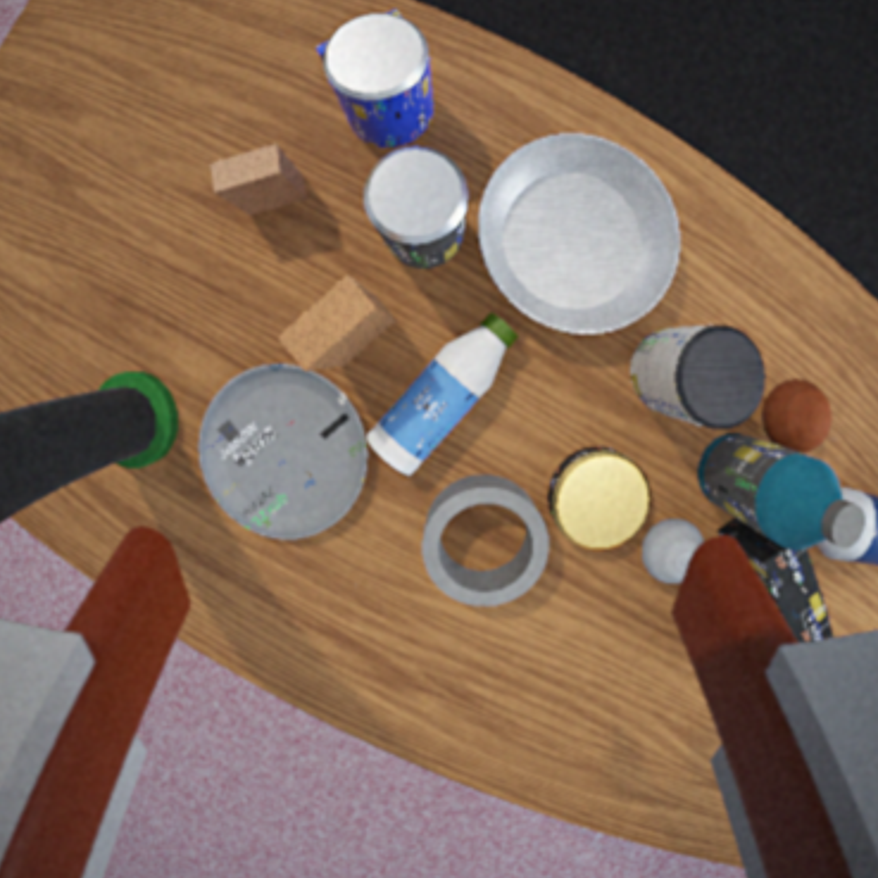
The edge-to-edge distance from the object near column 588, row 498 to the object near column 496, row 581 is 1.0 centimetres.
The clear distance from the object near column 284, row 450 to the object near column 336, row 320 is 1.5 centimetres.
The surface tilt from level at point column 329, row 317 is 0°.
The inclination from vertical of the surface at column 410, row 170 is 90°.
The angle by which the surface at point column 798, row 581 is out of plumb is 90°.
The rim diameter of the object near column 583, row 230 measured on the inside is 15.9 centimetres.
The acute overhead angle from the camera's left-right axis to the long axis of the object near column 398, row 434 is 49°.
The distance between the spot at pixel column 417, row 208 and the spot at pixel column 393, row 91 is 9.3 centimetres.
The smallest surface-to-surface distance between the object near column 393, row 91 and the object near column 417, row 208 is 4.6 centimetres.
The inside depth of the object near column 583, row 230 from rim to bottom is 3.6 centimetres.
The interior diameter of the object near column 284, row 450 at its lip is 14.6 centimetres.
